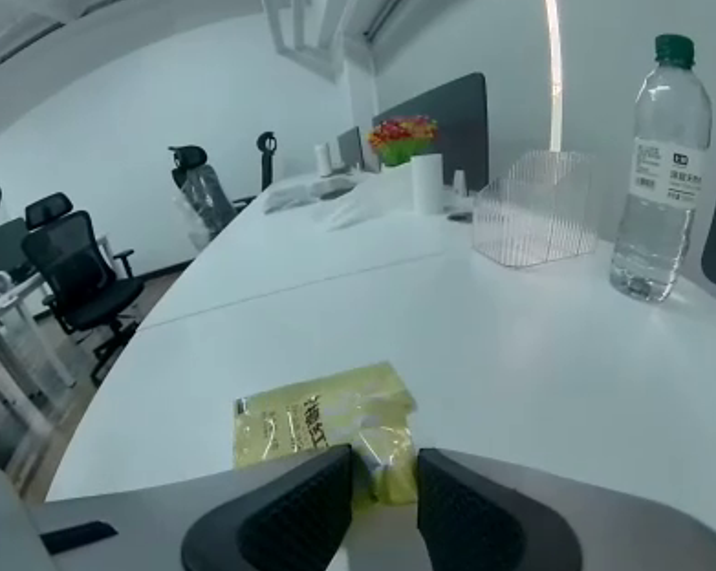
Give the 3D distance separating the surface at [341, 240] and the surface at [244, 138]. Round it.
=> Close to 286 centimeters.
How much distance separates the camera from the surface at [244, 138]? Round it.
=> It's roughly 261 centimeters from the lens.
distance camera the surface at [163, 480]
Round it.
=> Its depth is about 11 centimeters.
Checking: how far is the surface at [163, 480] from the surface at [515, 436]? Round it.
=> approx 18 centimeters
